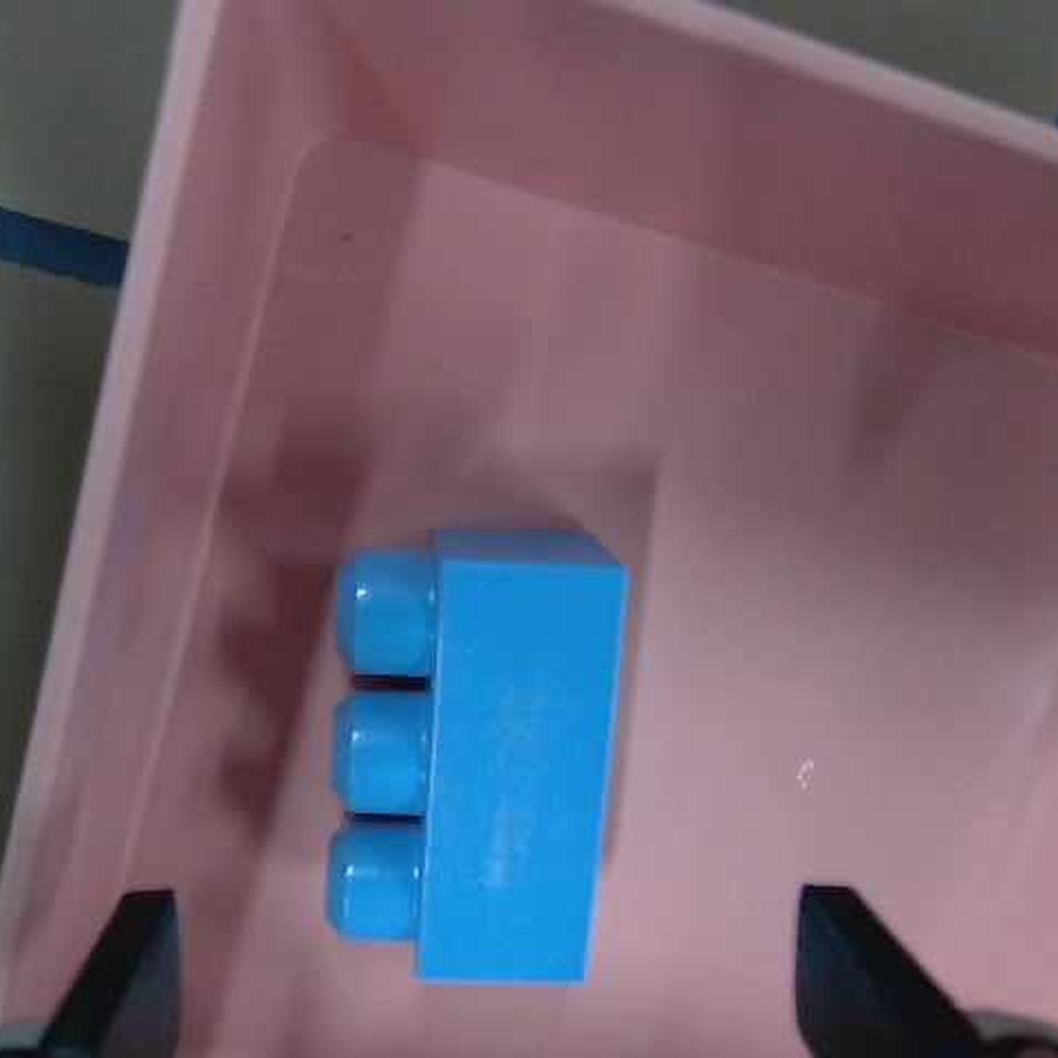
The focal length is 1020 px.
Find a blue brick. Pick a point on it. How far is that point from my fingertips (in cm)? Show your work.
Where the fingertips would meet: pixel (492, 899), depth ≈ 16.0 cm
Blue brick: pixel (474, 776), depth ≈ 21.4 cm
Ahead = object depth - fingertip depth = 21.4 - 16.0 = 5.4 cm
Right of the fingertips ≈ 0.0 cm
Down from the fingertips ≈ -0.7 cm
Straight-line distance = √(ahead² + right² + down²) = √(5.4² + 0.0² + (-0.7)²) = 5.4 cm
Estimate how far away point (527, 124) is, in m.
0.174
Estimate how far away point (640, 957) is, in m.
0.268
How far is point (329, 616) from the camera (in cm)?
23.8
